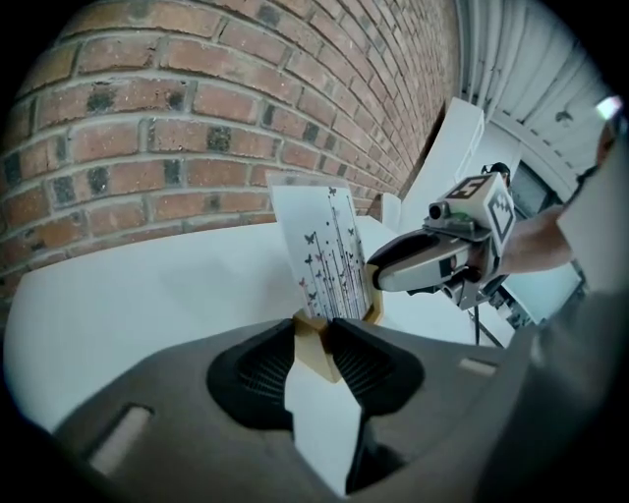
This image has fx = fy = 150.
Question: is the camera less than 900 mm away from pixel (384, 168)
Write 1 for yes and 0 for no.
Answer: 1

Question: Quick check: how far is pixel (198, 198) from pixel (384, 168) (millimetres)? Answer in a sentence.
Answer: distance from pixel (198, 198) to pixel (384, 168) is roughly 775 mm

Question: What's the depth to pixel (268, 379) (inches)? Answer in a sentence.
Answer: Looking through the camera, pixel (268, 379) is about 2.6 in away.

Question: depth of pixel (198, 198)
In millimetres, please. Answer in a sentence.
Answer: The distance between the lens and pixel (198, 198) is 222 mm.

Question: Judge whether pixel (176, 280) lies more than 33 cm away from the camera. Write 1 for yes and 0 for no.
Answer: 0

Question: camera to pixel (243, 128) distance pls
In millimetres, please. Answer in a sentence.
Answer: Along the camera's viewing axis, pixel (243, 128) is 198 mm out.

